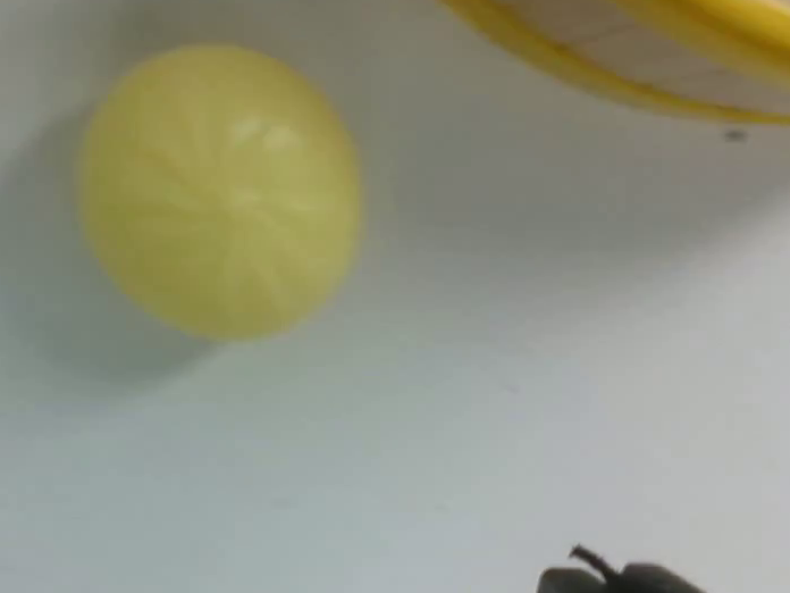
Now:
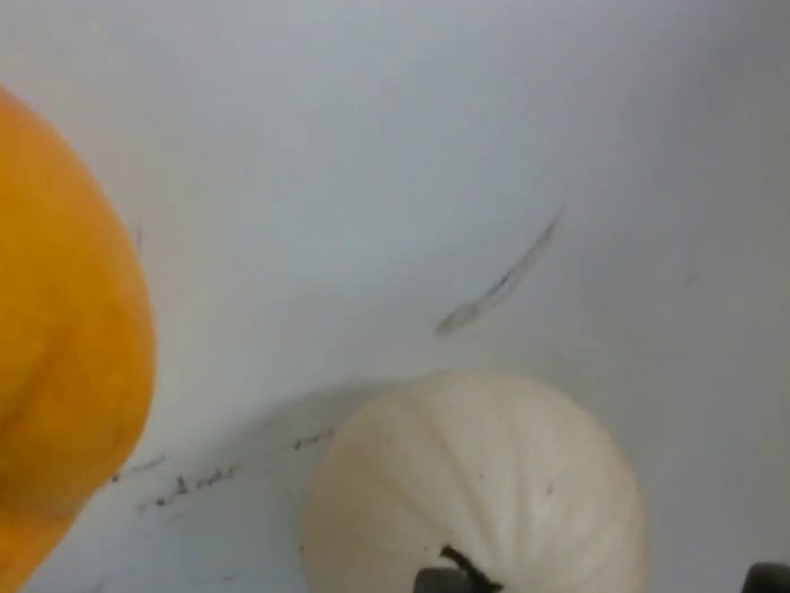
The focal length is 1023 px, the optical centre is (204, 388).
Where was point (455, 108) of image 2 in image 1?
out of view
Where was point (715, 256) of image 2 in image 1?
out of view
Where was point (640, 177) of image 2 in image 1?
out of view
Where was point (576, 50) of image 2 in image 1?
out of view
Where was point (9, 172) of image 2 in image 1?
out of view
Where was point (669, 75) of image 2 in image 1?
out of view
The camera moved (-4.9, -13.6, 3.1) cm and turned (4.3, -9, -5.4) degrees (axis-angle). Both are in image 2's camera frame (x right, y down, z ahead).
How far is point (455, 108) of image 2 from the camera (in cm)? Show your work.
Same point in image 1: out of view, so can't triangulate
Estimated depth ~ 16.7 cm
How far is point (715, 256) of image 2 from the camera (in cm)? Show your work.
Same point in image 1: out of view, so can't triangulate
Estimated depth ~ 16.7 cm
